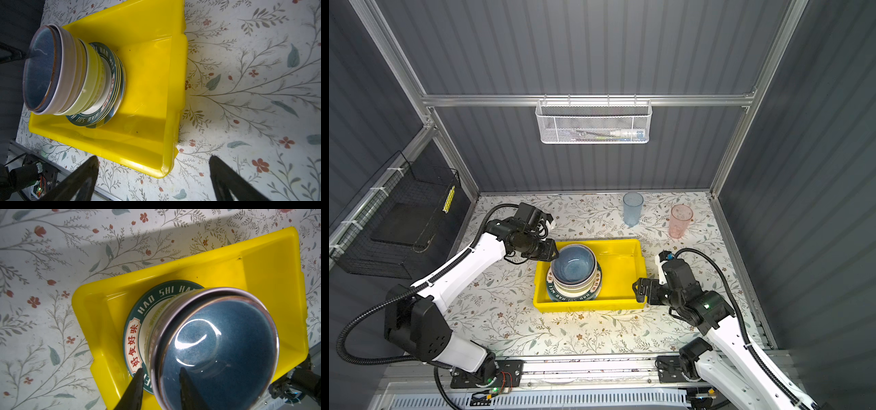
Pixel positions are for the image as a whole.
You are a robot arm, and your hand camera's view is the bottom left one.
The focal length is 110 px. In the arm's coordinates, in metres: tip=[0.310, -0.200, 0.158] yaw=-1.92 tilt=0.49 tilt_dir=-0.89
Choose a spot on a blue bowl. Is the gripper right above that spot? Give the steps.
Blue bowl: pixel (217, 348)
Spot straight below the gripper: (156, 367)
Error right in the image ≈ 0.107 m
Error up in the image ≈ -0.009 m, after correcting for the viewing angle (in raw pixels, the point is above the landing spot)
Image right, in the arm's axes = (cos(yaw), sin(yaw)) = (cos(-1.92), sin(-1.92)) = (-0.342, -0.940)
Image up, in the arm's axes = (-sin(yaw), cos(yaw)) = (0.940, -0.342)
Move = error right × image right + error up × image up = 0.107 × (-0.342, -0.940) + (-0.009) × (0.940, -0.342) = (-0.045, -0.098) m
Goal = tip + move = (0.310, -0.200) + (-0.045, -0.098) = (0.265, -0.298) m
Distance to move = √((-0.045)² + (-0.098)²) = 0.108 m
Lined up (within 0.02 m)? 0.108 ≥ 0.02, so no
